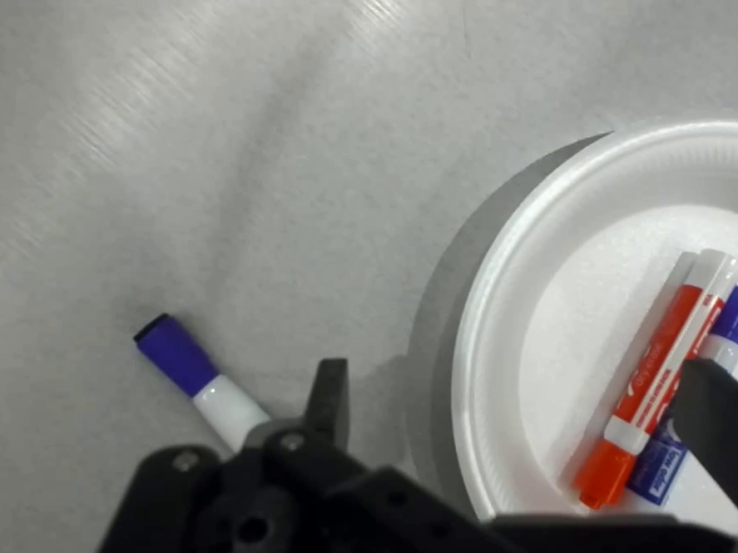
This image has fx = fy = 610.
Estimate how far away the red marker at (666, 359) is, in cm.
25.5
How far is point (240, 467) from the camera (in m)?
0.12
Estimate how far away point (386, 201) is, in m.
0.26
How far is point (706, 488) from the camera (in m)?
0.28
